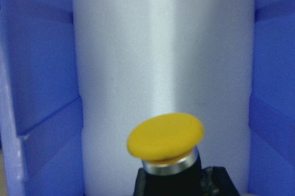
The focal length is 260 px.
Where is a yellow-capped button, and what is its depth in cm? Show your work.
Location: (165, 134)
Edge pixels: (128, 138), (201, 138)
Apparent size = 201 − 128 = 73 px
Actual size ≈ 3.9 cm
Distance = focal length × actual size ÷ apparent size = 260 × 3.9 ÷ 73 = 13.9 cm
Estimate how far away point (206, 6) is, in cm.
24.6
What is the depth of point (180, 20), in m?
0.25
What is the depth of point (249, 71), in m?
0.26
